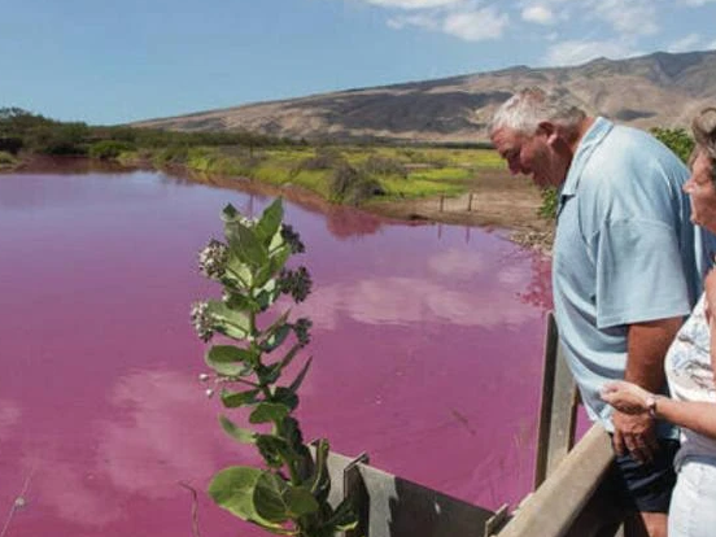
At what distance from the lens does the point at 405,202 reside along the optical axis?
871 inches

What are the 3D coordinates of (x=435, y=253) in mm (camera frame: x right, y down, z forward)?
(1607, -305, 15023)

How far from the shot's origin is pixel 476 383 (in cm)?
751

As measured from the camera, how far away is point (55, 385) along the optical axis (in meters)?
6.76

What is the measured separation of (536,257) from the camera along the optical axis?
48.7 ft

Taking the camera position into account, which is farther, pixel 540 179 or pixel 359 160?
pixel 359 160

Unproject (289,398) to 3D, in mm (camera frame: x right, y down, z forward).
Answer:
(-103, 195, 991)

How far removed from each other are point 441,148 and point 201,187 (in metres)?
35.3

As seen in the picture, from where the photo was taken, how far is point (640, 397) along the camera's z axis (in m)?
1.42

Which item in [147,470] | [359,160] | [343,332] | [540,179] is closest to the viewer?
[540,179]

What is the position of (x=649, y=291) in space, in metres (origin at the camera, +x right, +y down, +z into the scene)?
(0.60, 0.05, 1.53)

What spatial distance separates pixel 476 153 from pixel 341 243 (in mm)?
38738

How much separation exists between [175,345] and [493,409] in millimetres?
3817

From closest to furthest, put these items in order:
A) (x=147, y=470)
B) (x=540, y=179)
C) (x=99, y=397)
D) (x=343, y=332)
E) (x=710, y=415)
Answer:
(x=710, y=415), (x=540, y=179), (x=147, y=470), (x=99, y=397), (x=343, y=332)

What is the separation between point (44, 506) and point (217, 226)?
12.9m

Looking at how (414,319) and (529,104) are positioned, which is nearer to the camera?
(529,104)

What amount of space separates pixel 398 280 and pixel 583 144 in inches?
414

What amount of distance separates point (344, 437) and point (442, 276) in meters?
6.99

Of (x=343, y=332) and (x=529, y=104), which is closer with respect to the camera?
(x=529, y=104)

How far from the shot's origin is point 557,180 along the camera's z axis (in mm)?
1932

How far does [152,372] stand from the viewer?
7.23 m

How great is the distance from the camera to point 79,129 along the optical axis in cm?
5627

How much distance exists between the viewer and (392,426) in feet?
20.9
